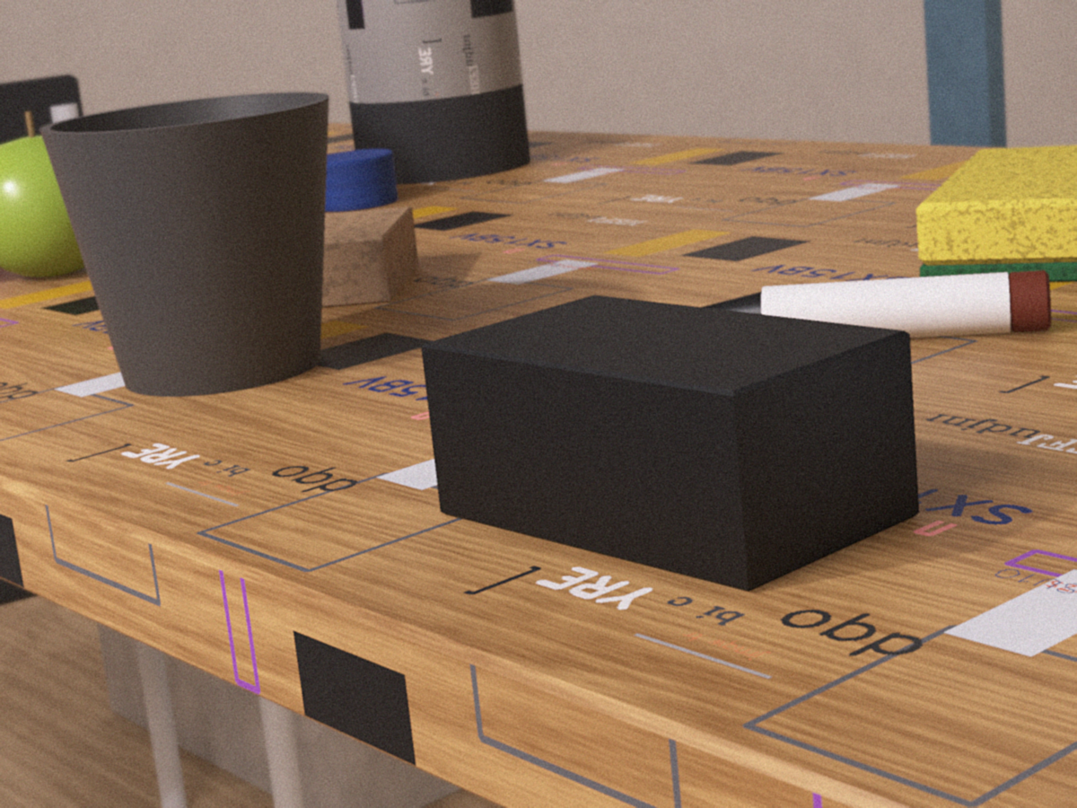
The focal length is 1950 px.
d(point (988, 315), the box at (677, 434)): 0.192 metres
the cylinder at (360, 180) vs the marker at (915, 303) nearer: The marker
depth at the cup at (202, 235): 0.539 metres
estimated depth of the box at (677, 434): 0.363 metres
